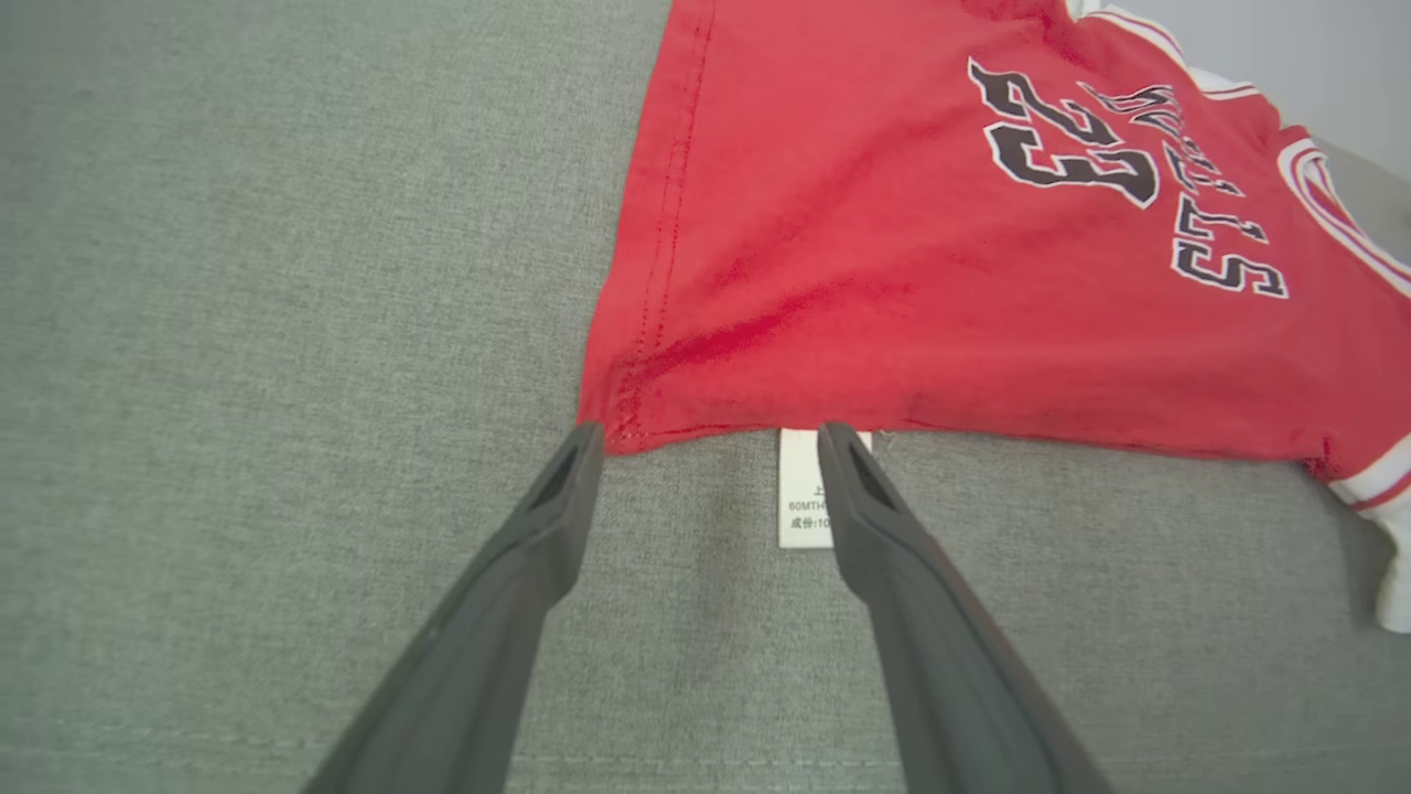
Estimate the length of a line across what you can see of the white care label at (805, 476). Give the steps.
Actual size ≈ 3.0 cm
Edges: (805, 430), (805, 547)
Size in the image = 547 − 430 = 117 px
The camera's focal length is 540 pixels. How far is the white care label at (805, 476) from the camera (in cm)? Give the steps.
Distance from the camera = focal length × actual size / size in the image = 540 × 3.0 / 117 = 13.8 cm
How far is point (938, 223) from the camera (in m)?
0.185
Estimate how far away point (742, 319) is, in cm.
14.9
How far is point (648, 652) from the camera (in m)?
0.121
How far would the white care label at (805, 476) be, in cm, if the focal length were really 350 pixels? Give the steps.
Distance from the camera = focal length × actual size / size in the image = 350 × 3.0 / 117 = 9.0 cm
